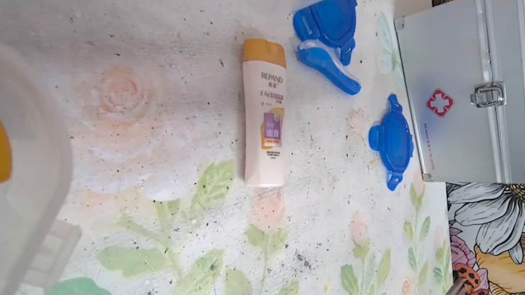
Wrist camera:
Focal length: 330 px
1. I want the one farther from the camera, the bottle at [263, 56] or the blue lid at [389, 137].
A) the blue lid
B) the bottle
A) the blue lid
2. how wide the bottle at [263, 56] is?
33 millimetres
